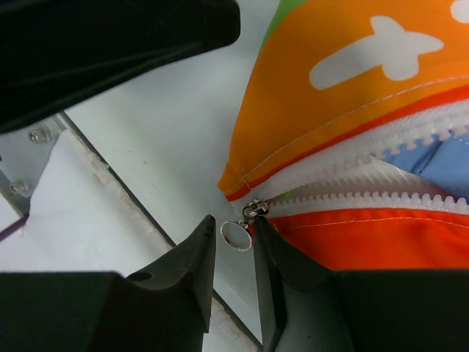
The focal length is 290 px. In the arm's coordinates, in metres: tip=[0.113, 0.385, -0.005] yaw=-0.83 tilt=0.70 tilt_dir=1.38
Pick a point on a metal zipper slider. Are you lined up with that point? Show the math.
Metal zipper slider: at (258, 208)
Where the gripper would land, going straight down: (238, 219)
Offset right in the picture ~ 0.014 m
Offset up in the picture ~ 0.012 m
Picture right, in the arm's axes = (cos(yaw), sin(yaw)) = (cos(-0.83), sin(-0.83)) = (0.675, -0.738)
Picture up, in the arm's axes = (-sin(yaw), cos(yaw)) = (0.738, 0.675)
Move = offset right * picture right + offset up * picture up = 0.014 * (0.675, -0.738) + 0.012 * (0.738, 0.675) = (0.018, -0.002) m
Target = tip + move = (0.113, 0.385) + (0.018, -0.002) = (0.131, 0.383) m
Distance to move = sqrt(0.018**2 + (-0.002)**2) = 0.018 m
Lined up (within 0.02 m)? 0.018 < 0.02, so yes
